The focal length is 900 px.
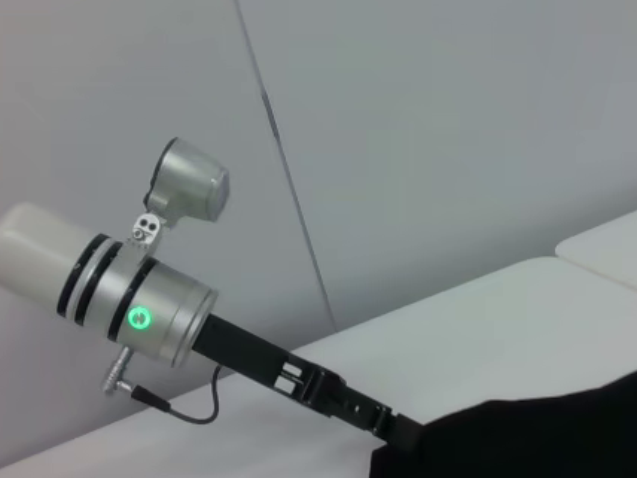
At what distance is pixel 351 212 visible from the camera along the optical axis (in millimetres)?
864

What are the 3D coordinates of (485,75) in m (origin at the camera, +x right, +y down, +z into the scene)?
(0.160, -0.157, 0.854)

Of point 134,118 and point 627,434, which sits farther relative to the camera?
point 134,118

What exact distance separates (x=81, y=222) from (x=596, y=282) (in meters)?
0.452

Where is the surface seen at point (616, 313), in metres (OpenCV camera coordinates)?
(0.233, 0.058, 0.703)

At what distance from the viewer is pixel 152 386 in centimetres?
84.5

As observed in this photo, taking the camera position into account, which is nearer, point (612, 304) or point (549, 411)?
point (549, 411)

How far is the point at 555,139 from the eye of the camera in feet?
2.923

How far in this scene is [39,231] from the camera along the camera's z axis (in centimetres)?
52.8

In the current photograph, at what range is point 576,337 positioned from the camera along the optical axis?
0.688 m

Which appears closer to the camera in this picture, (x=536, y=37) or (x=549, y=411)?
(x=549, y=411)

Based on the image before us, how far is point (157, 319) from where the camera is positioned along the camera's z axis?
52.1 cm

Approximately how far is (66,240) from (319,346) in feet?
1.088

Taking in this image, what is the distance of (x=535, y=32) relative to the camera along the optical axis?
0.853 metres

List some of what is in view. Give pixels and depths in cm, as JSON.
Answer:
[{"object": "pale panelled wall", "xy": [457, 67], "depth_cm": 84.6}]

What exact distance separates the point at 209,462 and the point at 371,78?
373mm

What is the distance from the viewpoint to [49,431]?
0.828m

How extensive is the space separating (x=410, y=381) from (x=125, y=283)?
26.4 centimetres
